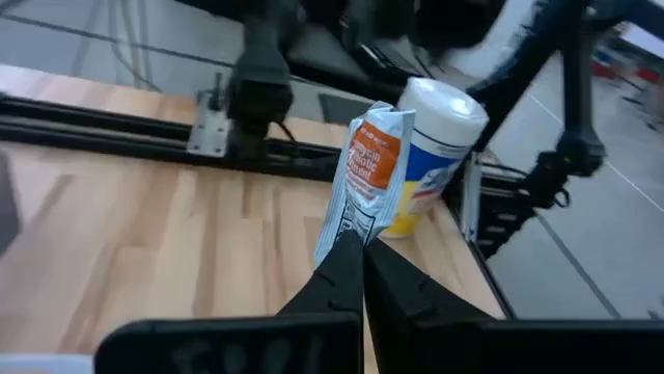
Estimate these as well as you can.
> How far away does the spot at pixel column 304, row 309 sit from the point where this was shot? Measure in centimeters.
Estimated at 6.2 cm.
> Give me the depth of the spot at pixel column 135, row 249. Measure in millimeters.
It's about 399 mm away.
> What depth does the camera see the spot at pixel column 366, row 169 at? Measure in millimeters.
Roughly 105 mm from the viewpoint.
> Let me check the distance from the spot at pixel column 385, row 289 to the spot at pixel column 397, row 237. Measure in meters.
They're about 0.449 m apart.
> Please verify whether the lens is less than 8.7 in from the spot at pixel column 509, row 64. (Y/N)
N
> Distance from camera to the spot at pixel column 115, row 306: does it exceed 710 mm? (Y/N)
N
